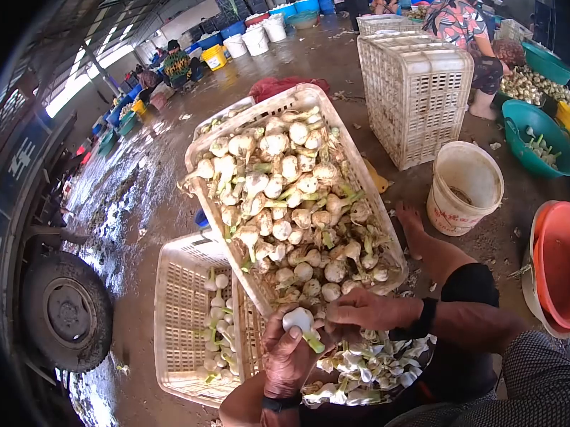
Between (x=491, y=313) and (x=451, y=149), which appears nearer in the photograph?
(x=491, y=313)

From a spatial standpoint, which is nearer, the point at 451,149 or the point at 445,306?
the point at 445,306

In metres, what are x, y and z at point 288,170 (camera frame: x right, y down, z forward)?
(0.006, -0.091, 0.462)

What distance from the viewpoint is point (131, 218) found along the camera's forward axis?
60.19 inches

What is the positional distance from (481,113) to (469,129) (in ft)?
0.595

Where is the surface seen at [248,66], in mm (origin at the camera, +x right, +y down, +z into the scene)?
(-628, -2278, 2801)

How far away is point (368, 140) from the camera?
101.8 cm

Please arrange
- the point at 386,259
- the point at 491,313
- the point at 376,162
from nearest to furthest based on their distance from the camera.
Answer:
the point at 491,313 < the point at 386,259 < the point at 376,162

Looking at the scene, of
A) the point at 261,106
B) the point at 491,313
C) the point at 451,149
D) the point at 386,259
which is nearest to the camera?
the point at 491,313

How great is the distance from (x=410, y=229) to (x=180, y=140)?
198.3cm

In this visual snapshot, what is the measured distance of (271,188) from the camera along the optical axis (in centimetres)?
46.7

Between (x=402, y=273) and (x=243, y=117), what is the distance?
0.518 m

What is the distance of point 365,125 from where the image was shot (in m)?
1.077

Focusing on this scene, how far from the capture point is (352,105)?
124.7cm

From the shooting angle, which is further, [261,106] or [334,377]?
[334,377]

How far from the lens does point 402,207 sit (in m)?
0.745

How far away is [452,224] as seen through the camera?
56.4cm

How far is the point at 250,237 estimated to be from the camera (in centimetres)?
45.5

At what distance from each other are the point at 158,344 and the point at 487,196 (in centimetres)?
126.4

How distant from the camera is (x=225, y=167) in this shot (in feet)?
1.550

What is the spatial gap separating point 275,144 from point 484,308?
48.2 centimetres

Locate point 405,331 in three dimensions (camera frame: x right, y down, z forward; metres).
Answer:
(0.194, 0.197, 0.283)

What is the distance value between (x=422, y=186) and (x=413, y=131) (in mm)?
260
